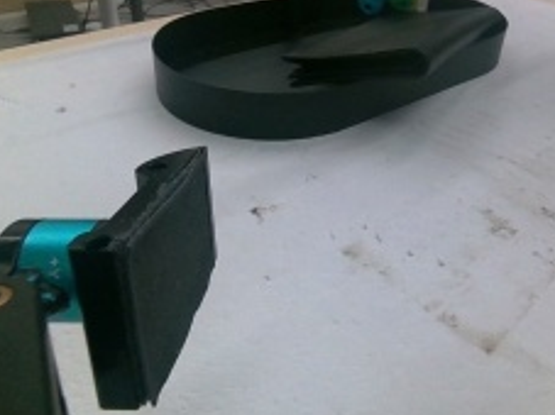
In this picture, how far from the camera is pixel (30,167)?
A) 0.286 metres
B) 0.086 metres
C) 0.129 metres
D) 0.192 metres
A
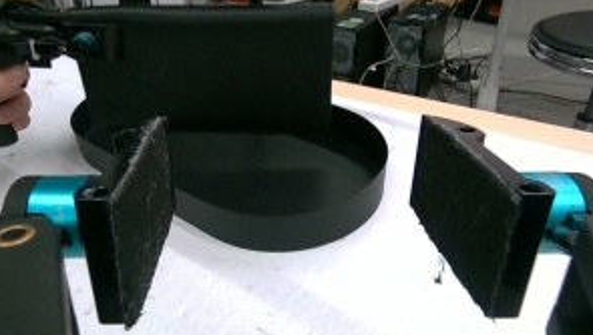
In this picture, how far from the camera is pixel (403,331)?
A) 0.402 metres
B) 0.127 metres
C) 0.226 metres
C
